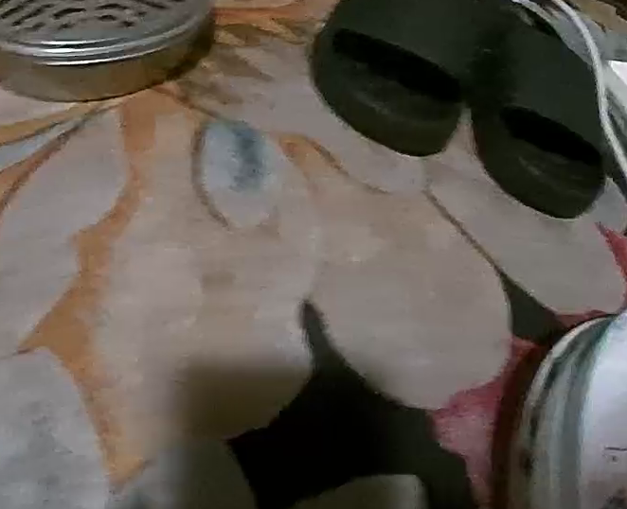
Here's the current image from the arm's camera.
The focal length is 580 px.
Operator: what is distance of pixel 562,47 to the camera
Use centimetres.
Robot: Its depth is about 36.8 centimetres.
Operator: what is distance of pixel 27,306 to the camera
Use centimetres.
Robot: Its depth is about 21.8 centimetres.
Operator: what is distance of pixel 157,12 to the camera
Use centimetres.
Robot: Its depth is about 28.3 centimetres.
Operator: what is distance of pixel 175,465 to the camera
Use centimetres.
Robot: Its depth is about 20.3 centimetres.
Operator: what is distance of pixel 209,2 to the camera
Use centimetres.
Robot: Its depth is about 30.5 centimetres.
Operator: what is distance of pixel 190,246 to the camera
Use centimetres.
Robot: Its depth is about 25.6 centimetres.
